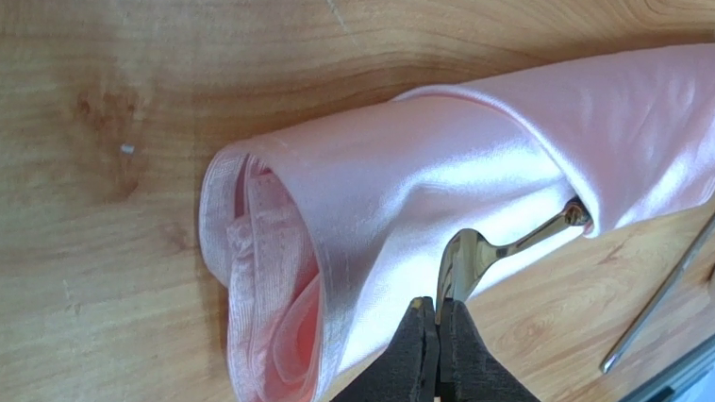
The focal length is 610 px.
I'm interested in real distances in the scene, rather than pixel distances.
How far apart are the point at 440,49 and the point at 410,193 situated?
45 millimetres

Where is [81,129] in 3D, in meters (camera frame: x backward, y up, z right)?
(-0.123, 0.013, -0.051)

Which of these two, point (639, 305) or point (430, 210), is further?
point (639, 305)

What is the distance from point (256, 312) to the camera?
15.8 centimetres

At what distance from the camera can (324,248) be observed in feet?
0.449

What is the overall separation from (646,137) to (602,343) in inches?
9.38

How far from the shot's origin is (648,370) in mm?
553

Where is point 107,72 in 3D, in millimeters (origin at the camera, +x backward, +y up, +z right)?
(-120, 23, -45)

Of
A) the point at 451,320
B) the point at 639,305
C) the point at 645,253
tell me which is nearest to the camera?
the point at 451,320

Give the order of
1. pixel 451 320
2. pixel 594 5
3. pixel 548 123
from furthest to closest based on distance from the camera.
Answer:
1. pixel 594 5
2. pixel 548 123
3. pixel 451 320

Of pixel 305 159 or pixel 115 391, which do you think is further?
pixel 115 391

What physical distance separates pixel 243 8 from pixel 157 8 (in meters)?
0.017

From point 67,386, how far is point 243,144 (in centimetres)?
7.1

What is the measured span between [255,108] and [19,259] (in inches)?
2.20

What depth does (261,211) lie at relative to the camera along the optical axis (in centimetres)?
14.4

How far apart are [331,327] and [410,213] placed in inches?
1.31

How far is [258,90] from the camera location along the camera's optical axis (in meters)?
0.141

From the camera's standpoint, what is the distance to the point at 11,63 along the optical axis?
11.1 cm

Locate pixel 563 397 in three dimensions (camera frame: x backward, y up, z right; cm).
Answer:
(-41.7, -14.1, 14.8)

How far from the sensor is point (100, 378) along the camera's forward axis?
0.512 ft

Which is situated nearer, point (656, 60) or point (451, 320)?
point (451, 320)

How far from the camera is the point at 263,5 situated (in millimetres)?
132

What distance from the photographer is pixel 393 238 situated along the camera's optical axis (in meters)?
0.148
